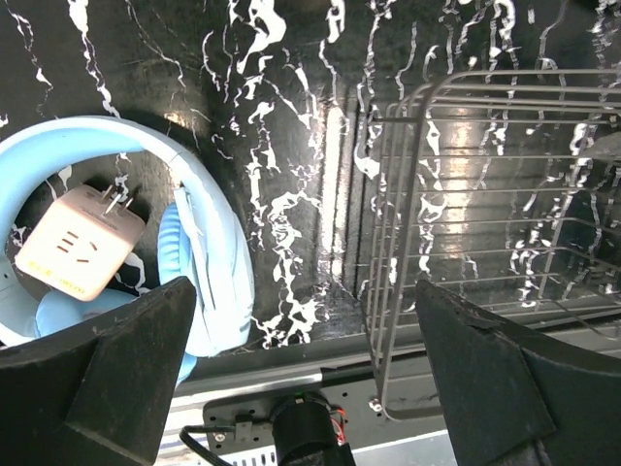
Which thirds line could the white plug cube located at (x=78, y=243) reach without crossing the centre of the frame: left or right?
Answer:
left
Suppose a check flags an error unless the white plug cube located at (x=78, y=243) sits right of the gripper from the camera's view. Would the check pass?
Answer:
no
